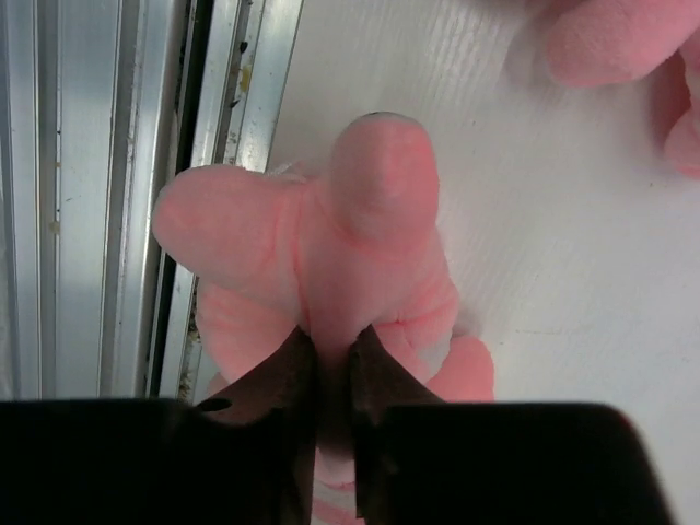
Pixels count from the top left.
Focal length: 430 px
The distance between the camera and the spot at (443, 233) comes out to 18.2 cm.
The distance between the camera and the spot at (339, 62) comes out to 15.6 cm.
The distance between the camera and the spot at (338, 175) comes out to 11.3 cm.
The distance between the camera and the spot at (76, 133) comes out to 16.8 cm.
The distance between the camera and the spot at (598, 36) comes out to 11.9 cm.
